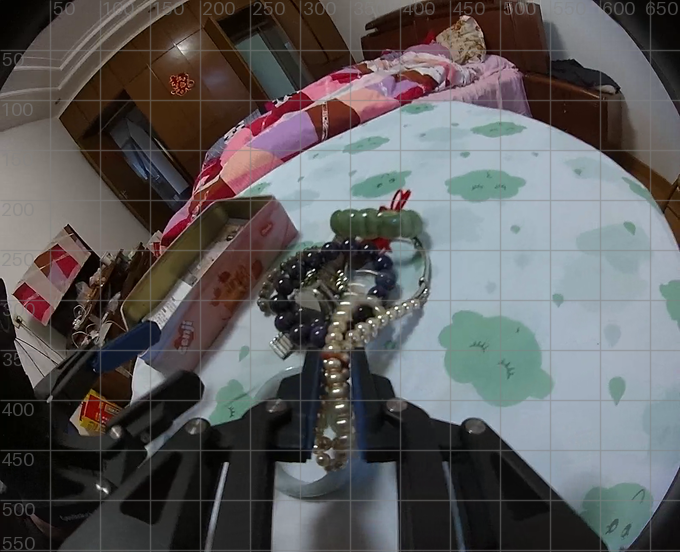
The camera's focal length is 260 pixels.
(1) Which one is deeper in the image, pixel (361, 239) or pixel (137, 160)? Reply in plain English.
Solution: Looks like pixel (137, 160).
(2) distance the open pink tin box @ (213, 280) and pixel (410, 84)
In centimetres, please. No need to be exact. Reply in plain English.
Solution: The distance is about 121cm.
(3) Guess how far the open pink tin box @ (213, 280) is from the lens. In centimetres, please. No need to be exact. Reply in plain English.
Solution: 21cm, roughly.
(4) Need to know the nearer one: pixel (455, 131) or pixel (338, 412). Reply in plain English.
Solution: Pixel (338, 412), by the look of it.
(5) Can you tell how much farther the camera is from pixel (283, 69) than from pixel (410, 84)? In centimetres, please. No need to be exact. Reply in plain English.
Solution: 192cm behind.
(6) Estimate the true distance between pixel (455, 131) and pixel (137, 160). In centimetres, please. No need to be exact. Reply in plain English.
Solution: Roughly 473cm.
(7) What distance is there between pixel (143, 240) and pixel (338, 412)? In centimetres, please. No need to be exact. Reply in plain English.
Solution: 343cm or so.
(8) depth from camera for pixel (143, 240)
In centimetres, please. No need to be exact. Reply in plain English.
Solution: Roughly 255cm from the viewpoint.
